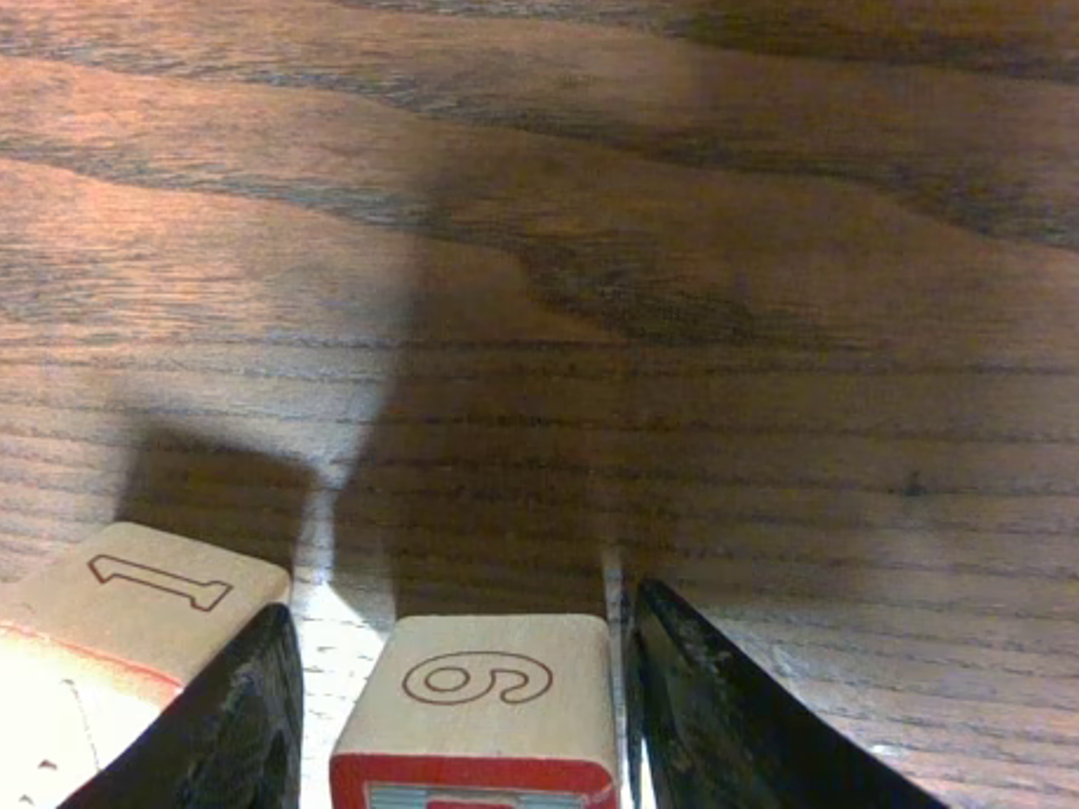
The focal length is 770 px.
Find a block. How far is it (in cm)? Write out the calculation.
Pixel: (480, 725)
Edges: (353, 712), (612, 712)
Apparent size = 612 − 353 = 259 px
Real size ≈ 2.8 cm
Depth = focal length × real size / apparent size = 770 × 2.8 / 259 = 8.3 cm
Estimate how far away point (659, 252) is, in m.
0.09
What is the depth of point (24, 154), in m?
0.11
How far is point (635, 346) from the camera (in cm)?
9.6
